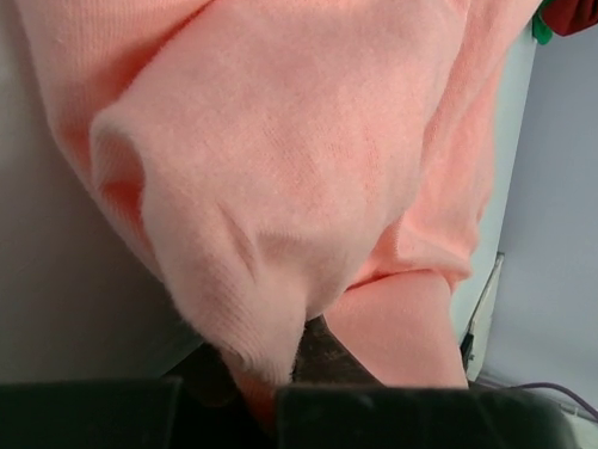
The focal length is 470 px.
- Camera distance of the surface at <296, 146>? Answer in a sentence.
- The surface at <296, 146> is at a depth of 0.08m.
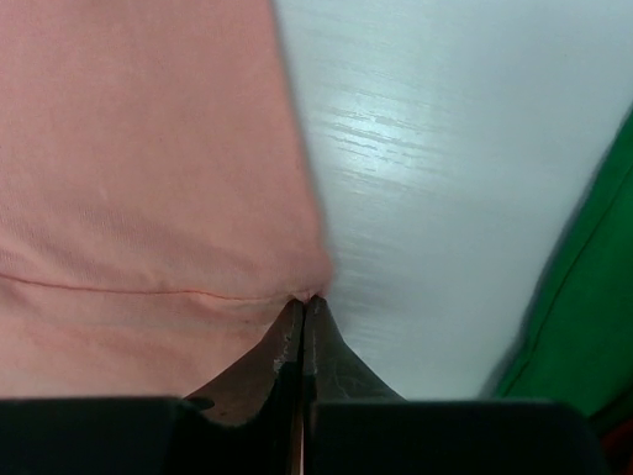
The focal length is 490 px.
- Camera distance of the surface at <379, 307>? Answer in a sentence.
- The surface at <379, 307> is at a depth of 0.16m.
